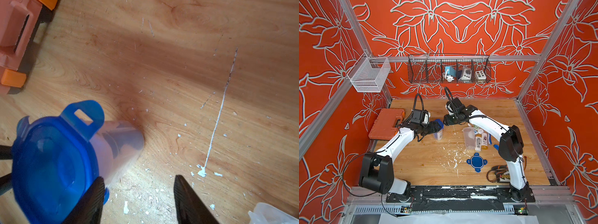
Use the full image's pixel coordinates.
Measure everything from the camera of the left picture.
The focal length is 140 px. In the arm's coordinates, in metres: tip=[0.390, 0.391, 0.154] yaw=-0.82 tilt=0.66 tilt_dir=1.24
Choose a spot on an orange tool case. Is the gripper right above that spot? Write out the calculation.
Orange tool case: pixel (0, 38)
Going straight down, the gripper lands at: (169, 148)
Offset right in the picture ≈ -0.346 m
Offset up in the picture ≈ 0.201 m
Picture right, in the arm's axes = (cos(yaw), sin(yaw)) = (cos(-0.82), sin(-0.82)) = (0.682, -0.731)
Picture up, in the arm's axes = (-sin(yaw), cos(yaw)) = (0.731, 0.682)
Move = offset right * picture right + offset up * picture up = -0.346 * (0.682, -0.731) + 0.201 * (0.731, 0.682) = (-0.089, 0.390) m
Goal = tip + move = (0.390, 0.391) + (-0.089, 0.390) = (0.301, 0.781) m
Length of the move = sqrt((-0.089)^2 + 0.390^2) = 0.400 m
Lined up (within 0.02 m)? 0.400 >= 0.02, so no
